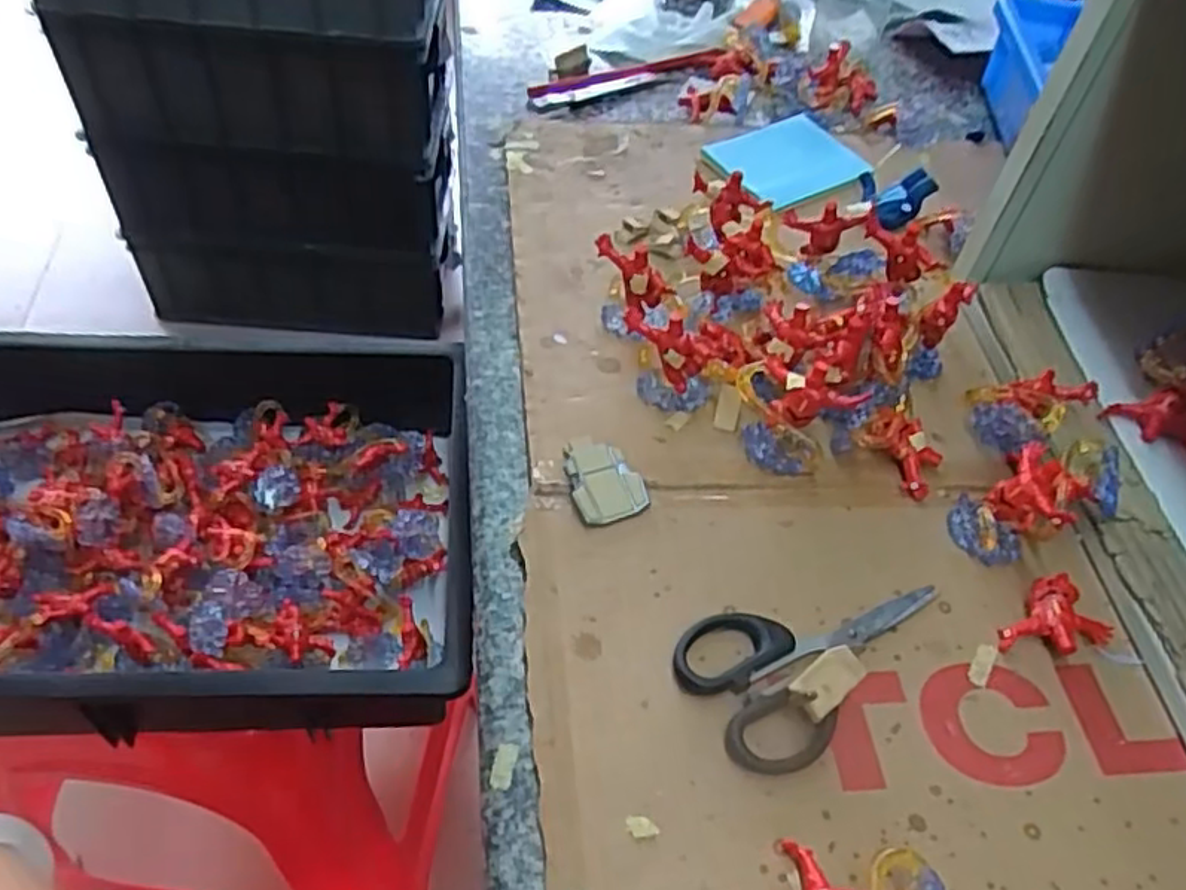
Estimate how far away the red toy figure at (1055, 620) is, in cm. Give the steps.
Endpoints: (998, 632), (1113, 632)
True span ≈ 4.9 cm
Apparent span = 1113 − 998 = 115 px
Focal length ≈ 850 px
Depth = focal length × true span ÷ apparent span = 850 × 4.9 ÷ 115 = 36.2 cm
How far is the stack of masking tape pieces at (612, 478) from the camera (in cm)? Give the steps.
Endpoints: (585, 439), (615, 524)
True span ≈ 4.1 cm
Apparent span = √((615 − 585)² + (524 − 439)²) = 90 px
Depth = focal length × true span ÷ apparent span = 850 × 4.1 ÷ 90 = 38.7 cm
